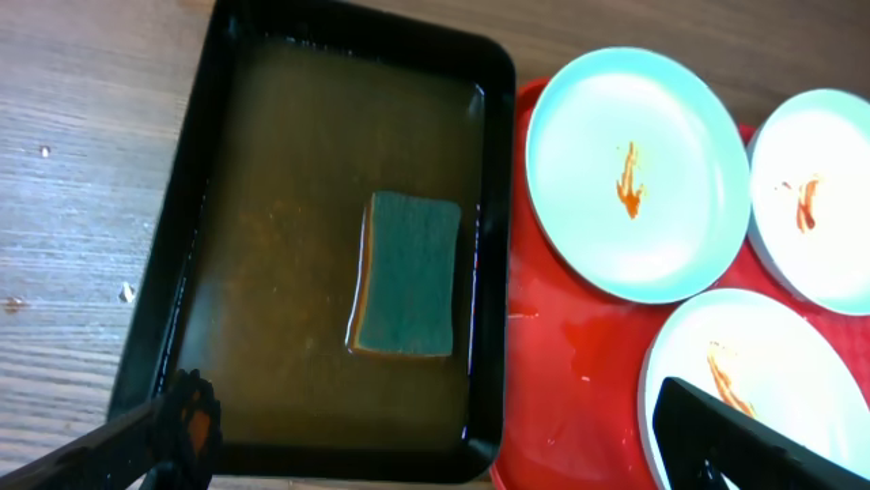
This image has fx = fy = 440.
1. Which half of a mirrored copy of this photo contains the plate seen at 639,168, left or right? Format: JSON
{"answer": "left"}
2. In photo terms, if a rope tied to the plate seen at 639,168 is pulled rightwards, does the plate seen at 639,168 move toward the centre or away from the centre? Format: JSON
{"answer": "away from the centre"}
